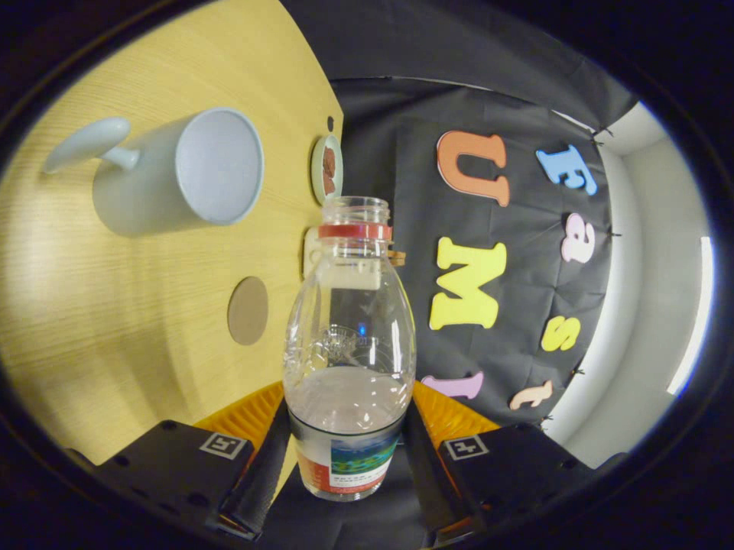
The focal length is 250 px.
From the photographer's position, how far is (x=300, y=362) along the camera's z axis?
3.74 inches

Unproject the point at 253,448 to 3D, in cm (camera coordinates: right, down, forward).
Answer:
(-4.0, 7.3, 6.3)

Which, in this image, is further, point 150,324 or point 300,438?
point 150,324

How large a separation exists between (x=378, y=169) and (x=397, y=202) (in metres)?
0.142

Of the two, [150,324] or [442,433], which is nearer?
[442,433]

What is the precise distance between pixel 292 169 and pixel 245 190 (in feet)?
1.111

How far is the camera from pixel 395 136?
736 mm

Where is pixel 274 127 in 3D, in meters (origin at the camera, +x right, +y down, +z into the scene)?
(-0.145, -0.283, 0.326)

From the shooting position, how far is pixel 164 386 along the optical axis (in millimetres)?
168

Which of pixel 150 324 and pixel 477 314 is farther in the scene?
pixel 477 314

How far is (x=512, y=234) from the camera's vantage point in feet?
2.658

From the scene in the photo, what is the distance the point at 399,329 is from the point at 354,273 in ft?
0.105

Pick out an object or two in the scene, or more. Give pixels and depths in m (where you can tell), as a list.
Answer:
- small white dish (326, 169)
- wooden table (103, 321)
- round brown coaster (247, 310): 0.335 m
- white block (310, 252): 0.477 m
- clear plastic bottle (349, 336)
- white cup (179, 171): 0.084 m

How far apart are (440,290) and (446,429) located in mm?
782

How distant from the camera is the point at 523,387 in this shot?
92.7 cm

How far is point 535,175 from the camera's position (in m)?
0.769

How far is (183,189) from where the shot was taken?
9.0 cm

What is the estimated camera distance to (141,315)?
0.151 meters
